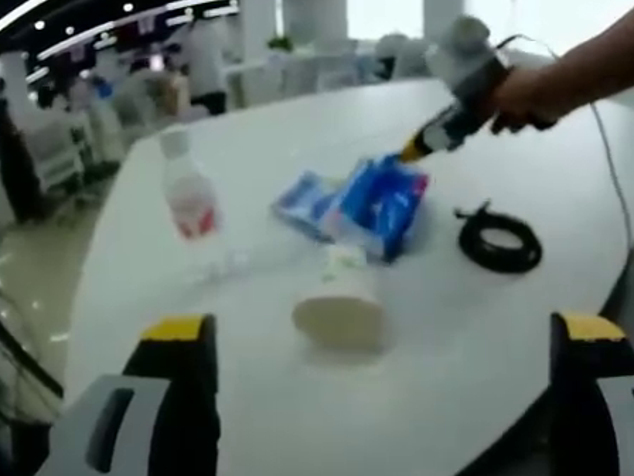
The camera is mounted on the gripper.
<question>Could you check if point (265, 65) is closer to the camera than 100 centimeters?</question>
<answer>no</answer>
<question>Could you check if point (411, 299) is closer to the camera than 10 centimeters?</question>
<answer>no</answer>
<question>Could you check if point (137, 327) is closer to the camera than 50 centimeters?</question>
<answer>yes</answer>
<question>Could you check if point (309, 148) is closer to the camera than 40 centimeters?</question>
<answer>no</answer>
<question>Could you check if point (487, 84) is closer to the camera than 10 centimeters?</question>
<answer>no</answer>
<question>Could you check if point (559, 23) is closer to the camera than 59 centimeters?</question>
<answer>no</answer>
